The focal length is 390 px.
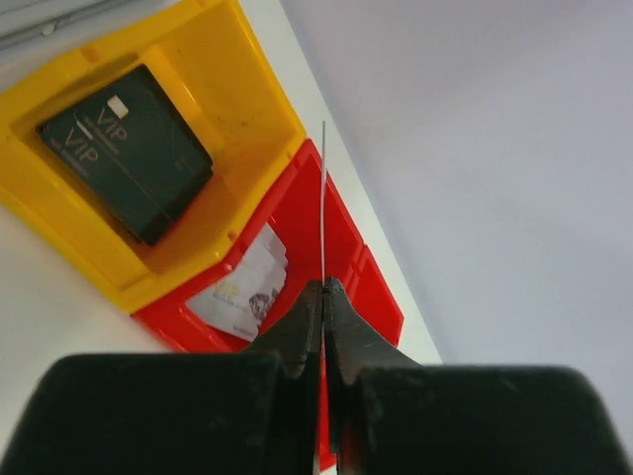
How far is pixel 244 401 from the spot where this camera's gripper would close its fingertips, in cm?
11.8

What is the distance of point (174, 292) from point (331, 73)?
0.362 metres

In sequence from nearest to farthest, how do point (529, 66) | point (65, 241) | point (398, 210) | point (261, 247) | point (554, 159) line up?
point (65, 241)
point (261, 247)
point (529, 66)
point (554, 159)
point (398, 210)

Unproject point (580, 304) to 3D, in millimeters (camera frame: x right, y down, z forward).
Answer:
(391, 100, 578)

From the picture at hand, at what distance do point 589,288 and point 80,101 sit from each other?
64.1 centimetres

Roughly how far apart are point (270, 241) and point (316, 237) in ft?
0.143

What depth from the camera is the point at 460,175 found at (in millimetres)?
510

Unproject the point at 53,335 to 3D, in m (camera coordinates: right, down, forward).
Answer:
(-0.151, 0.055, 0.216)

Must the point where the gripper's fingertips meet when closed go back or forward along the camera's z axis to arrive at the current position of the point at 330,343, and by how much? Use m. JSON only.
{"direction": "back", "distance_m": 0.065}

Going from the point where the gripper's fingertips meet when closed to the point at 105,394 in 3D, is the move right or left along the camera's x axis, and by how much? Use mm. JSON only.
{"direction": "left", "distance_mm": 19}

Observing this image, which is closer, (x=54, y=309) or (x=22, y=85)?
(x=22, y=85)

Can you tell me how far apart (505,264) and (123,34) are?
562 mm

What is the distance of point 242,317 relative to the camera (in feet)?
1.034

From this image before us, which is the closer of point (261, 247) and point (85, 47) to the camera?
point (85, 47)

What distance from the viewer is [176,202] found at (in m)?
0.266

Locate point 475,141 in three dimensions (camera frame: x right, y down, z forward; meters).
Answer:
(0.188, -0.119, 0.471)

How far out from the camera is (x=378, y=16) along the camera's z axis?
418mm

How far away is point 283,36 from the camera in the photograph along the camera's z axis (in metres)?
0.436

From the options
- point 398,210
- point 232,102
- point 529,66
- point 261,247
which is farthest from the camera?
point 398,210

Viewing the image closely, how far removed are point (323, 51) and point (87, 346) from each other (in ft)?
1.313

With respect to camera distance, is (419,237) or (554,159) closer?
(554,159)

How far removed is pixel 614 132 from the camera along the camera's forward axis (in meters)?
0.408

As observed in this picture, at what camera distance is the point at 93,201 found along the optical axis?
0.224 m

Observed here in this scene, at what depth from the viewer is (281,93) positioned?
11.35 inches

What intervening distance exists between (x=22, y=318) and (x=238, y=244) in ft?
0.395

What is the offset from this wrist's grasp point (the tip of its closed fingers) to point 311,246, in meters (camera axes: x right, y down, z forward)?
(-0.011, -0.011, 0.223)

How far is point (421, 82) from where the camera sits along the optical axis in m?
0.448
